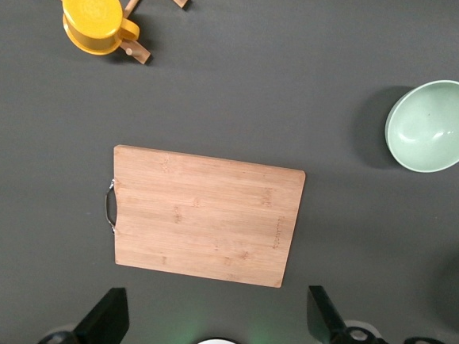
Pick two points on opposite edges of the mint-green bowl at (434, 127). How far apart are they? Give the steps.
Physical size ≈ 13.1 cm
Edge pixels: (416, 88), (454, 163)
Apparent size = √((454 − 416)² + (163 − 88)²) = 84 px
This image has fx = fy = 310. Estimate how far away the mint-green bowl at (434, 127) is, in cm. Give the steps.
Depth = focal length × physical size / apparent size = 310 × 13.1 / 84 = 48.3 cm
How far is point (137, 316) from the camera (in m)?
0.66
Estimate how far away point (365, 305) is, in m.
0.62
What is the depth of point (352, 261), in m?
0.59
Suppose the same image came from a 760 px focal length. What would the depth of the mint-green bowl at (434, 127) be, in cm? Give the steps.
Depth = focal length × physical size / apparent size = 760 × 13.1 / 84 = 118.5 cm
